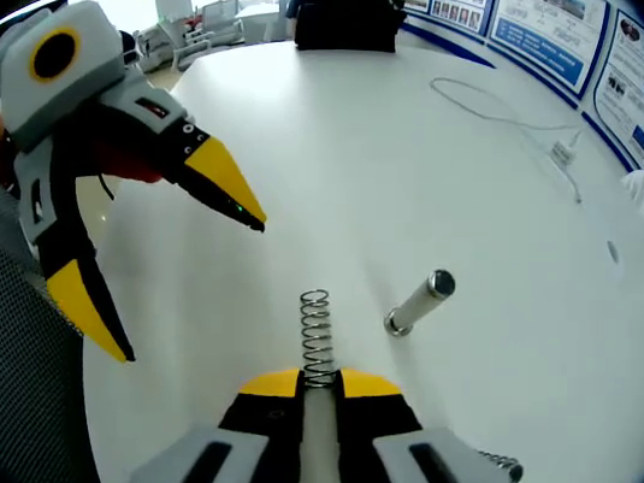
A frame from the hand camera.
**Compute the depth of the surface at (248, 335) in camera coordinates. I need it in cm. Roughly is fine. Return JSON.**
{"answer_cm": 13}

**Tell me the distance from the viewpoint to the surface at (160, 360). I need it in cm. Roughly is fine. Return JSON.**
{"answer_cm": 12}

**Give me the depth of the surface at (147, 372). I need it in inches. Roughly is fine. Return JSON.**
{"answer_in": 4}

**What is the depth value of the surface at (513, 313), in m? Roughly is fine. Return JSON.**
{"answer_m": 0.14}

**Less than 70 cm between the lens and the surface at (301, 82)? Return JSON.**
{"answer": true}

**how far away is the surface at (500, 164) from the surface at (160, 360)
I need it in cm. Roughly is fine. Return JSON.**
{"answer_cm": 36}

